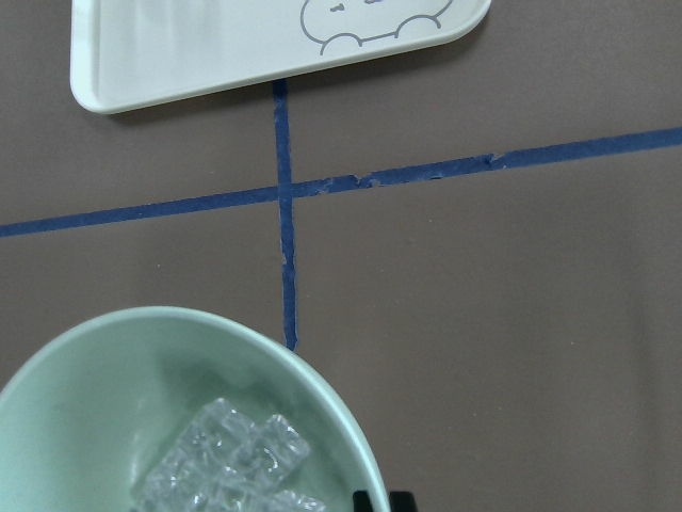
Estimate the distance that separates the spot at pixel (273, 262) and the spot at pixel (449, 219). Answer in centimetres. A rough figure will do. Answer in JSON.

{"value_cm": 12}

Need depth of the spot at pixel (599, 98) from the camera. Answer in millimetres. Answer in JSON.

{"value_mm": 279}

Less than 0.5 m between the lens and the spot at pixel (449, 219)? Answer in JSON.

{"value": true}

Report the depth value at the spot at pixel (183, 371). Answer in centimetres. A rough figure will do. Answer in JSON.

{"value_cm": 20}

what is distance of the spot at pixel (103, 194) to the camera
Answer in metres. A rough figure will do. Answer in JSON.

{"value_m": 0.37}

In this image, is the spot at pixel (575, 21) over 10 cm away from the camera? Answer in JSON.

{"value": true}

